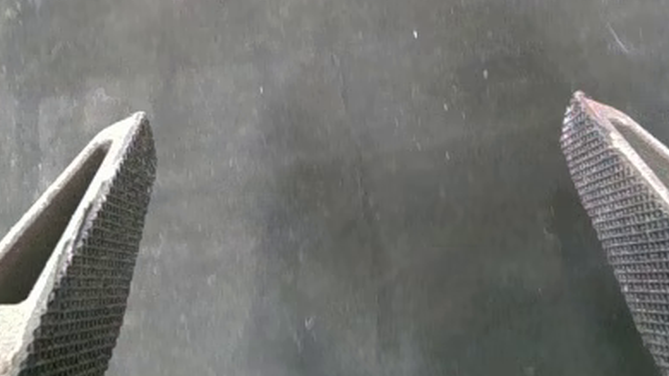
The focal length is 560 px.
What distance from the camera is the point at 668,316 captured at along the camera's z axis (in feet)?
0.30

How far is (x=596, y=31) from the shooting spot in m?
0.21

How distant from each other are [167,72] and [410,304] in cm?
13.1

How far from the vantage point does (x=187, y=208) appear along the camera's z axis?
0.21m

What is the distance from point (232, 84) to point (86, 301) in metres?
0.14

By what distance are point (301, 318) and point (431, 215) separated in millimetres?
57

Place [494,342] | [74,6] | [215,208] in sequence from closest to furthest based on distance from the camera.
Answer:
[494,342], [215,208], [74,6]

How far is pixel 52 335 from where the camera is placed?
77mm

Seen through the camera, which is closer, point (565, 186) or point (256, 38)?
point (565, 186)

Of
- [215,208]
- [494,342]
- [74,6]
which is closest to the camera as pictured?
[494,342]

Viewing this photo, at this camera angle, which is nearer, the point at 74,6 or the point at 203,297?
the point at 203,297

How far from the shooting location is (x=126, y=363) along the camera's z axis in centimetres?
19.4

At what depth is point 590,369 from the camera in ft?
0.59

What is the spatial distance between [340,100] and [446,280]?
3.00 inches

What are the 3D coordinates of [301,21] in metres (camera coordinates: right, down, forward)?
(-0.014, -0.068, 0.222)

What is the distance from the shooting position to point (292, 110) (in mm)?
212

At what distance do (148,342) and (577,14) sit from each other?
0.20 m

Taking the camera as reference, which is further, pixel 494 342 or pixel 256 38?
pixel 256 38

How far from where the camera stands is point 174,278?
200 mm

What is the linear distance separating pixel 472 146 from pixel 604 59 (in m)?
0.06

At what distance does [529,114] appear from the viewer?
0.20 m

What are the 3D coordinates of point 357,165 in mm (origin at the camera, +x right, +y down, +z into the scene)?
(8, -8, 204)

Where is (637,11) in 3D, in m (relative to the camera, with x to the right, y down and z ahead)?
(0.113, -0.066, 0.206)
